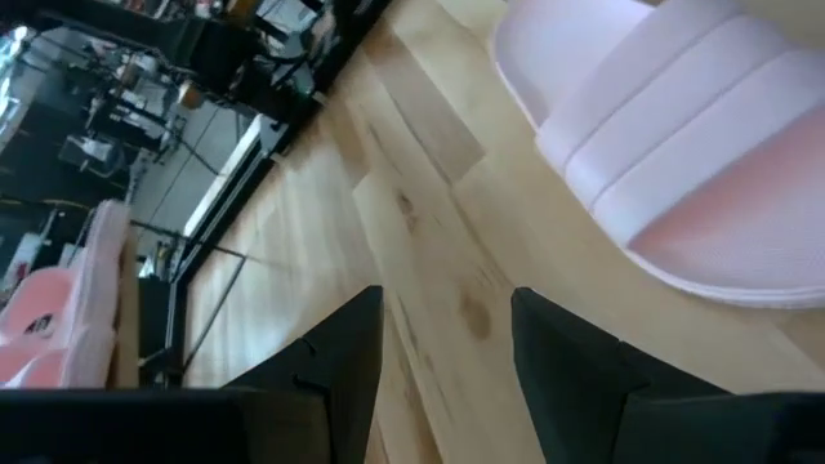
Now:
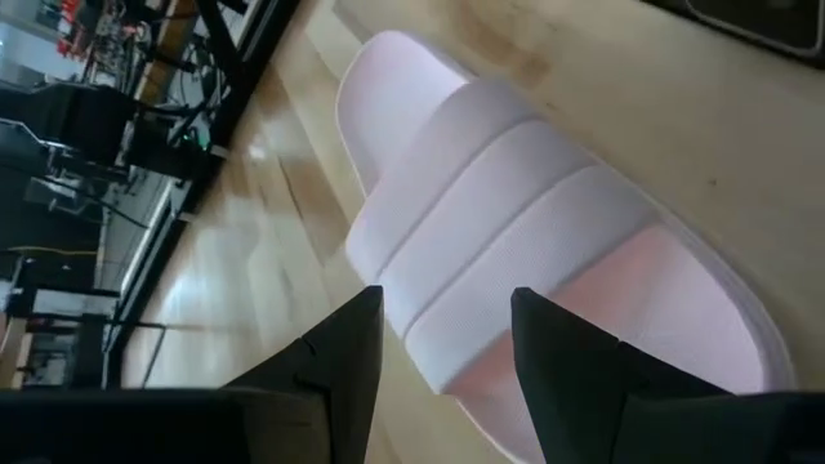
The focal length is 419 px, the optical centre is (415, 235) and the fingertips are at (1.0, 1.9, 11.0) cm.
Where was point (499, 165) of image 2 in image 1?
[710, 55]
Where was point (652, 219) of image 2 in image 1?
out of view
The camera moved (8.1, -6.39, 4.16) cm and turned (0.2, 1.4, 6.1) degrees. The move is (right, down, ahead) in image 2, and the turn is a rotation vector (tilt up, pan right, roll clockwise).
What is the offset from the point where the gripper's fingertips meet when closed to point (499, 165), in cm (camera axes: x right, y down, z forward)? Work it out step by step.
Match in image 1: (710, 55)
Lens distortion: small
Corrected for the turn = (710, 55) rotated by (-0.2, -1.4, -6.1) degrees = (674, 30)
Parallax in x = 674 − 499 = 175 px
Pixels from centre = 674 − 415 = 259 px
Depth = (focal length × move right − pixels from centre × move ahead) ÷ parallax = (419 × 8.1 − 259 × 4.16) ÷ 175 = (3393.9 − 1077.44) ÷ 175 = 2316.46 ÷ 175 = 13.2 cm
Right of the camera = (x − centre x) × depth ÷ focal length = (499 − 415) × 13.2 ÷ 419 = 2.6 cm
Down from the camera = (y − centre y) × depth ÷ focal length = (165 − 235) × 13.2 ÷ 419 = -2.2 cm
Offset = (right, down, depth) − fingertips = (2.6, -2.2, 13.2) − (1.0, 1.9, 11.0) = (1.6, -4.1, 2.2) cm
Between the fingers? no
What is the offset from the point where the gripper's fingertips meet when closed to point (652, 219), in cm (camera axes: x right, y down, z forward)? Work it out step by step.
Match in image 1: out of view, so can't triangulate
Depth ≈ 11.2 cm
Right of the camera = (x − centre x) × depth ÷ focal length = (652 − 415) × 11.2 ÷ 419 = 6.3 cm
Down from the camera = (y − centre y) × depth ÷ focal length = (219 − 235) × 11.2 ÷ 419 = -0.4 cm
Offset = (right, down, depth) − fingertips = (6.3, -0.4, 11.2) − (1.0, 1.9, 11.0) = (5.3, -2.3, 0.2) cm
Between the fingers? no
